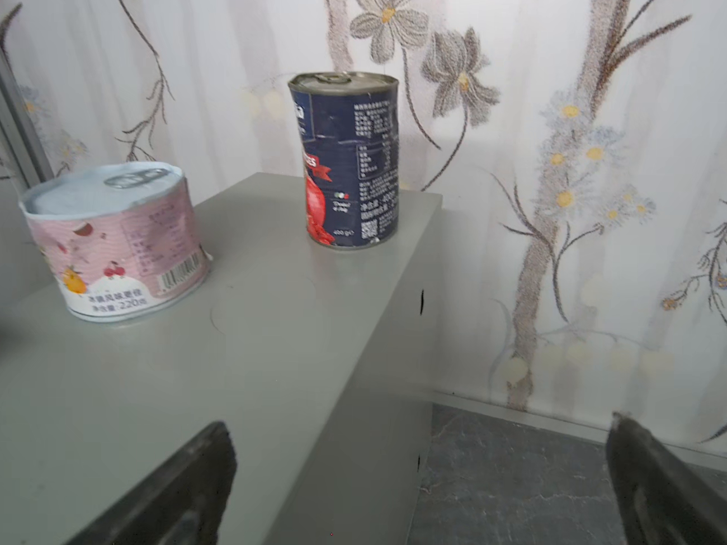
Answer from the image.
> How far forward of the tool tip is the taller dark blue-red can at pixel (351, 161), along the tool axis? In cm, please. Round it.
~18 cm
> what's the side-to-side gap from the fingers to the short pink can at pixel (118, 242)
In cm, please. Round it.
left by 16 cm
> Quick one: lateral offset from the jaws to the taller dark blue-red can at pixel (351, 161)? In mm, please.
left by 42 mm
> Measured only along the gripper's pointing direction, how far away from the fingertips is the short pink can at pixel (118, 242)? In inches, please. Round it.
~5 in
